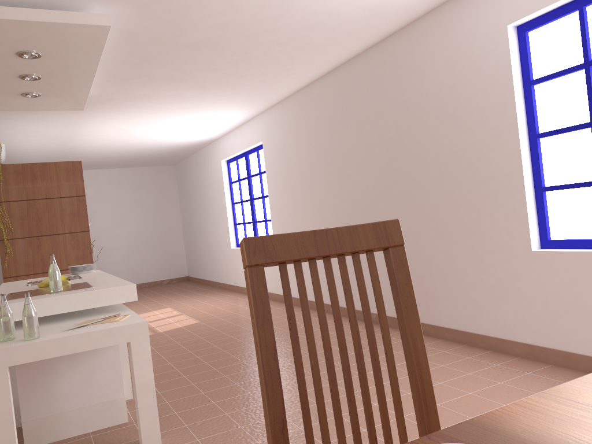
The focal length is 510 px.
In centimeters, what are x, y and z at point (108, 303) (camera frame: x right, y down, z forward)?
(-110, 48, 301)

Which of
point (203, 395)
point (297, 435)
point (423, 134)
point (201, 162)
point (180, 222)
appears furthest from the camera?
point (180, 222)

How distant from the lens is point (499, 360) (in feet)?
11.1

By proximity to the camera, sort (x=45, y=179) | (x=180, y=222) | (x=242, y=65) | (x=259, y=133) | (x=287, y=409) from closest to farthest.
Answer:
(x=287, y=409) → (x=242, y=65) → (x=45, y=179) → (x=259, y=133) → (x=180, y=222)

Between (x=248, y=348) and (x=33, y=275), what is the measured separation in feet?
8.84

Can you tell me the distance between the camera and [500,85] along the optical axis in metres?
3.33

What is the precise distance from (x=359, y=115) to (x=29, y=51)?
2.73 meters

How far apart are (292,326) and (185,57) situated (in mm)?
3711

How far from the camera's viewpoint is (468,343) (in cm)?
381

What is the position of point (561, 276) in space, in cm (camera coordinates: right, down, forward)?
(159, 33, 308)

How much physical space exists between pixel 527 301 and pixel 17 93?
13.8 ft

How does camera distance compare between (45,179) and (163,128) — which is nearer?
(45,179)

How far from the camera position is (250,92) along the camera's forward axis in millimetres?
5573

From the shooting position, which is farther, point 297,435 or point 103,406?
point 103,406

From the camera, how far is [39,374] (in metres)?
2.83

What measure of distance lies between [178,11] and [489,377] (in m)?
3.00

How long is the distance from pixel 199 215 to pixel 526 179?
733 centimetres

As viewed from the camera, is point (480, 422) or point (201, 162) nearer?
point (480, 422)

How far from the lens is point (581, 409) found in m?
0.80

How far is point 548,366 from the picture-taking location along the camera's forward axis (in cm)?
316

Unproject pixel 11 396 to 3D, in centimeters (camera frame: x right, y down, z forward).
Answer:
(-132, 81, 238)

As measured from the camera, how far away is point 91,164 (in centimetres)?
953

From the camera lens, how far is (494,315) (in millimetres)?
3580
